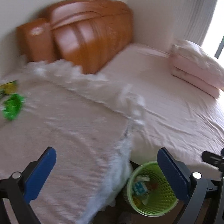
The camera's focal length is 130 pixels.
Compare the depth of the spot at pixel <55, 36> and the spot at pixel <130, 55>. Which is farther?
the spot at pixel <130, 55>
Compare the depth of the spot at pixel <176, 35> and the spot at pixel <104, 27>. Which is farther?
the spot at pixel <176, 35>
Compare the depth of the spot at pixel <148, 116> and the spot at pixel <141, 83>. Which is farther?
the spot at pixel <141, 83>
